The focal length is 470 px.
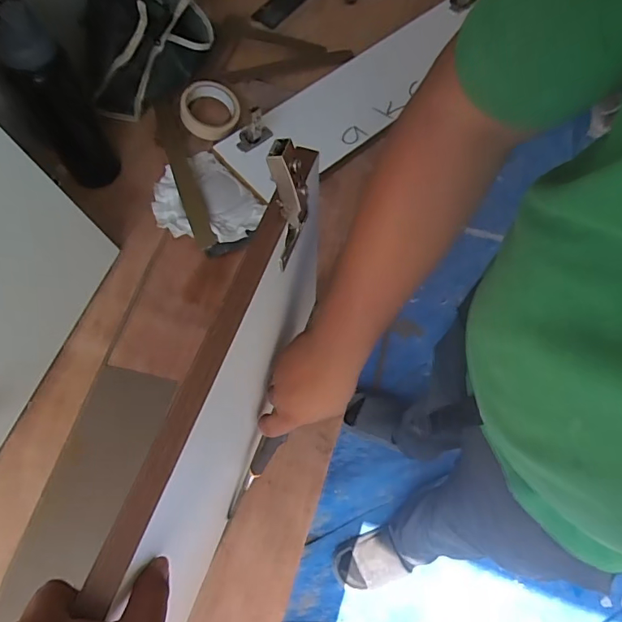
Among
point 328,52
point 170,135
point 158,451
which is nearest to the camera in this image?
point 158,451

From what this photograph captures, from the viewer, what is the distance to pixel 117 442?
24.89 inches

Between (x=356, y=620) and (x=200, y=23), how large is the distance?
51.07 inches

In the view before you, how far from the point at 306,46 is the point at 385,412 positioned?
0.85 m

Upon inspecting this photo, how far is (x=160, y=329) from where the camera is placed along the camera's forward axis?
672 mm

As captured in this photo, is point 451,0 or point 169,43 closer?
point 169,43

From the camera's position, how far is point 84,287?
26.92 inches

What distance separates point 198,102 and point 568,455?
0.79 meters

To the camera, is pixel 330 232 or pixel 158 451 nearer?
pixel 158 451

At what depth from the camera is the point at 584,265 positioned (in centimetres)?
25.9

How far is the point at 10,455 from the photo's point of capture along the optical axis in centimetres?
59.8

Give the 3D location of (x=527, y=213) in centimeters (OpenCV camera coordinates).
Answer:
(15.1, -6.8, 32.5)

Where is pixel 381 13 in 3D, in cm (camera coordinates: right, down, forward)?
(14.2, -60.3, 94.6)

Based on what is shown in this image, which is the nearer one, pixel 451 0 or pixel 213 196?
pixel 213 196

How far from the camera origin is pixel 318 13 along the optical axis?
93.5 centimetres

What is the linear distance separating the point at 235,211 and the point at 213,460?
1.234ft

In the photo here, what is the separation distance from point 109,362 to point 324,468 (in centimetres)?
32.7

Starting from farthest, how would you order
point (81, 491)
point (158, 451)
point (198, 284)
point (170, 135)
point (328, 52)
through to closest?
point (328, 52) > point (170, 135) > point (198, 284) > point (81, 491) > point (158, 451)

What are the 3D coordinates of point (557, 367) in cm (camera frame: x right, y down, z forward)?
(13.9, 3.2, 26.3)

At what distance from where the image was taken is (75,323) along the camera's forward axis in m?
0.67

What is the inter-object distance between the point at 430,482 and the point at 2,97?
3.947 feet

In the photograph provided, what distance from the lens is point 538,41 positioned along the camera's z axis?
232 millimetres

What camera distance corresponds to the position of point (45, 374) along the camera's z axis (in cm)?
63.9
